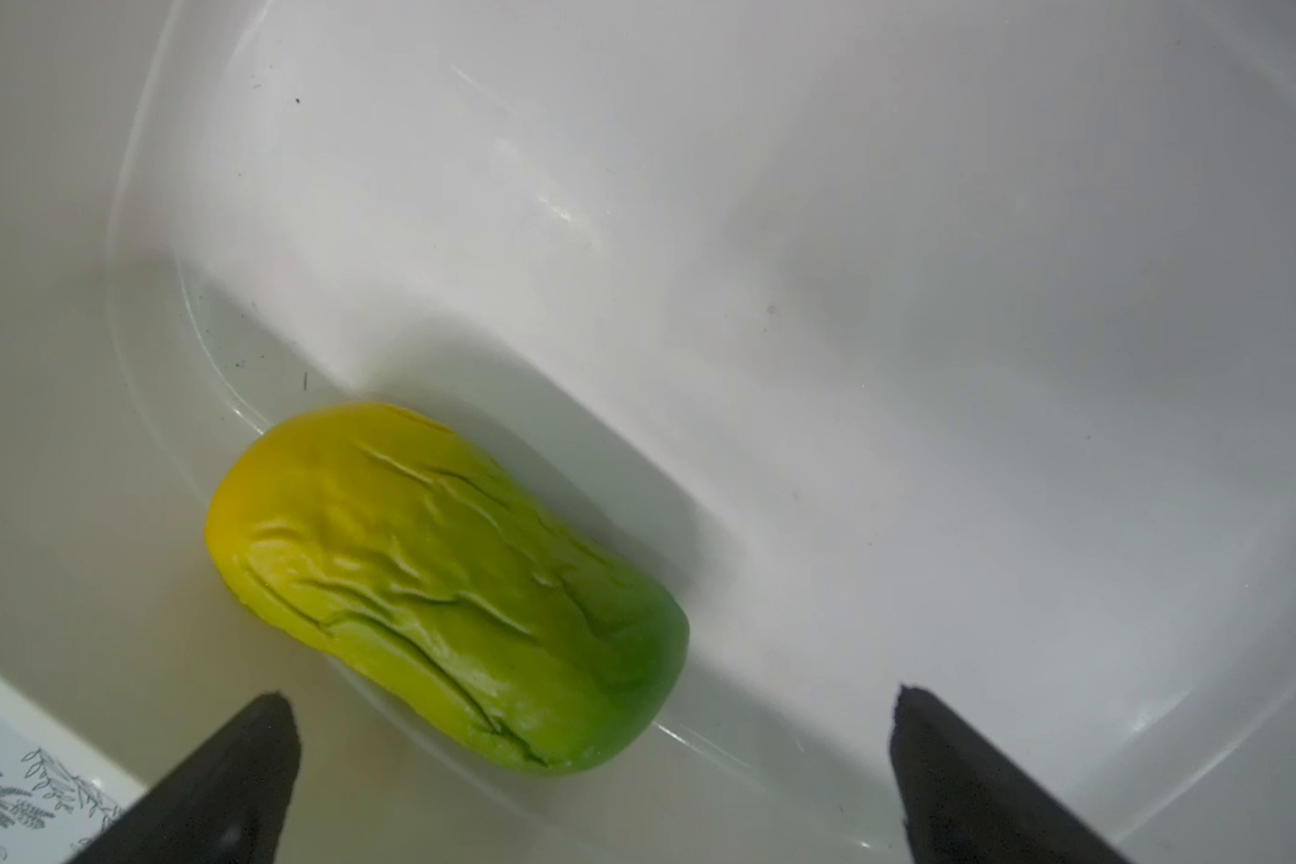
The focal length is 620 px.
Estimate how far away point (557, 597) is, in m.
0.145
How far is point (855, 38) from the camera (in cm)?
15.0
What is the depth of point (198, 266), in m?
0.176
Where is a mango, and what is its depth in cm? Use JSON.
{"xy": [377, 536], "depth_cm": 13.7}
